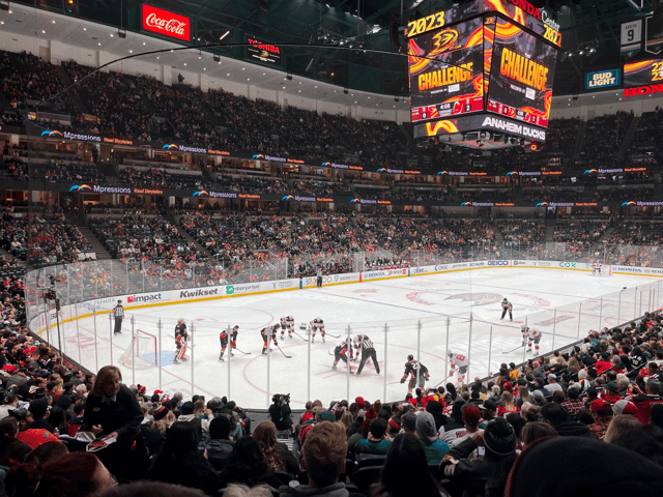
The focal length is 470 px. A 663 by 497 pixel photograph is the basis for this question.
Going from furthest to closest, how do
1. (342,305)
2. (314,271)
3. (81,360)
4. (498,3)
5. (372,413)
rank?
1. (314,271)
2. (342,305)
3. (498,3)
4. (81,360)
5. (372,413)

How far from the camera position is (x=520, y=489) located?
2.97 ft

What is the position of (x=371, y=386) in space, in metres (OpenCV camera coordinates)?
(1.00, 3.47, 11.87)

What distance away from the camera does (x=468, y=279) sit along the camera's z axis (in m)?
34.4

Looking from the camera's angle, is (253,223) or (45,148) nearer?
(45,148)

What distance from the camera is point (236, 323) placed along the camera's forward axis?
60.8ft

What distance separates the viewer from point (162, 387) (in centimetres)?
1152

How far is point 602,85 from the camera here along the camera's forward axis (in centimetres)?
3641

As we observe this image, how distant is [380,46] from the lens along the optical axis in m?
45.3

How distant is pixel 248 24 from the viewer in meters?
38.8

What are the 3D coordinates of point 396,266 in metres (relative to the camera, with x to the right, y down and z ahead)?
(4.90, 1.37, 35.78)

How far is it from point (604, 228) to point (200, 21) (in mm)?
41528

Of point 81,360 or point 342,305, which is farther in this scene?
point 342,305

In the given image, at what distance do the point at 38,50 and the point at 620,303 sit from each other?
128ft

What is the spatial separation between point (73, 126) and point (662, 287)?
32488mm

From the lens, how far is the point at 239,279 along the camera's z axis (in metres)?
26.2

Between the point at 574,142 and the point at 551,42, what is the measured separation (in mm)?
36578

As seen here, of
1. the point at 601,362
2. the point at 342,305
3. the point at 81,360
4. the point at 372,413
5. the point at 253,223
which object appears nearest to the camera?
the point at 372,413

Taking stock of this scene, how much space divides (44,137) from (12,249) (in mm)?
6094

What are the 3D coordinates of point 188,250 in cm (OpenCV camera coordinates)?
(-862, 9, 2842)

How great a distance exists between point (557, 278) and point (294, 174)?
26458mm

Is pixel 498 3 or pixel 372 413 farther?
pixel 498 3

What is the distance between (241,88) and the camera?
47250 millimetres
